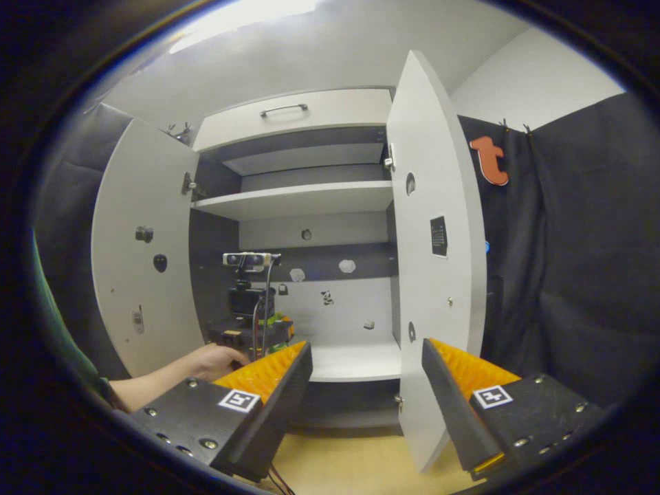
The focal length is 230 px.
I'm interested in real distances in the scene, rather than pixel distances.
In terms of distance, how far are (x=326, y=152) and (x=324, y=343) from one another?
2.172 ft

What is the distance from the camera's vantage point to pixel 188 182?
41.8 cm

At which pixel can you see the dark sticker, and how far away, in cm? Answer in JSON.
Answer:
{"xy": [438, 236], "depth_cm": 20.0}

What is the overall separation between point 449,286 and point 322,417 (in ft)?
2.012

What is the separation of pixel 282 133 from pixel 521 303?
3.953 ft

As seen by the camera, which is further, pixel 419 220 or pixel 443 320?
pixel 419 220

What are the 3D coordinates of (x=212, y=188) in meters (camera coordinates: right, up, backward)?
(-0.339, 0.186, -0.540)

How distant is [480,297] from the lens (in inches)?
5.26

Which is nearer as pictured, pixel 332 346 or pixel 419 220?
pixel 419 220

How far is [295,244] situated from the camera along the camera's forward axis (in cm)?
71.3

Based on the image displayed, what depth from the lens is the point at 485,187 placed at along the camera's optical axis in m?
0.723

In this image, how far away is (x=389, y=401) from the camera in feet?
1.575

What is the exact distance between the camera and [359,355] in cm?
53.8

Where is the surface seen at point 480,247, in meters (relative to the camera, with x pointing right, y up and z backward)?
(0.110, 0.001, -0.135)

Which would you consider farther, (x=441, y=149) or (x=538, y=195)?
(x=538, y=195)

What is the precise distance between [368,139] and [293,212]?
318 mm

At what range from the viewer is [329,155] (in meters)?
0.598

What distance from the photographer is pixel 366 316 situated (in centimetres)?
68.0
